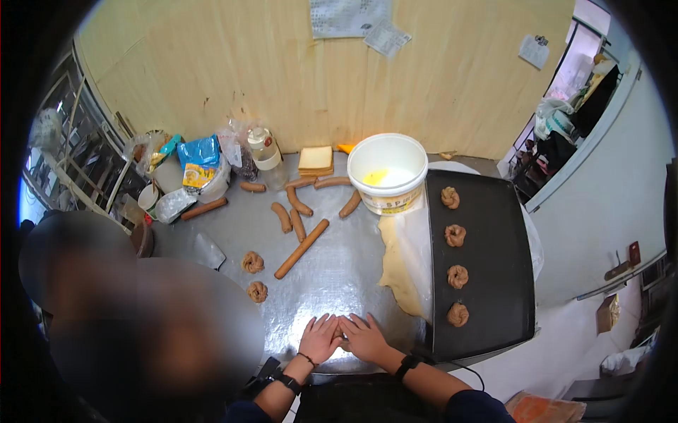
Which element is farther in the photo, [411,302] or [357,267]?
[357,267]

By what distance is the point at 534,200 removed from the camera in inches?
59.18

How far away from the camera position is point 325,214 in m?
0.72

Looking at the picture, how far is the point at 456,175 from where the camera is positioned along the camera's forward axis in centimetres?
72.0

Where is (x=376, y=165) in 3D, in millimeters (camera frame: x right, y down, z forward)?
(95, -175, 778)

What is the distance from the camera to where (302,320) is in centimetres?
56.5

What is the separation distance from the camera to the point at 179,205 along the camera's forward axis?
753 millimetres

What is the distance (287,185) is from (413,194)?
1.421 ft

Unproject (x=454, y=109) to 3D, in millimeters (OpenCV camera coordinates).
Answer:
(379, -377, 654)

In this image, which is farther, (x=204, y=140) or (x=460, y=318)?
(x=204, y=140)

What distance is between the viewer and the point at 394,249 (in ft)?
2.09

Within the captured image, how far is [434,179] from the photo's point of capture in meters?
0.70

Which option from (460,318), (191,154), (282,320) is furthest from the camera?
(191,154)

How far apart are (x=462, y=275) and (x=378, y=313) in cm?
27.0

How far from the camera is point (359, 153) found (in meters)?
0.79

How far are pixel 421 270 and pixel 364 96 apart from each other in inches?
22.15

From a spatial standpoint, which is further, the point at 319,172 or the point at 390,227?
the point at 319,172

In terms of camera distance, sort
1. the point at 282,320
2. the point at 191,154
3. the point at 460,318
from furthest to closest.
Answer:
the point at 191,154 → the point at 282,320 → the point at 460,318

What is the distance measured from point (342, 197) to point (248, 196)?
36.2 cm

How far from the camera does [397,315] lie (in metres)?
0.58

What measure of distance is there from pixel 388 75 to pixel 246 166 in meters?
0.60

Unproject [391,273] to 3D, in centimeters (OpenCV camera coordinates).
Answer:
(12.1, 17.8, 61.9)

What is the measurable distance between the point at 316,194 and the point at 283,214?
0.452ft
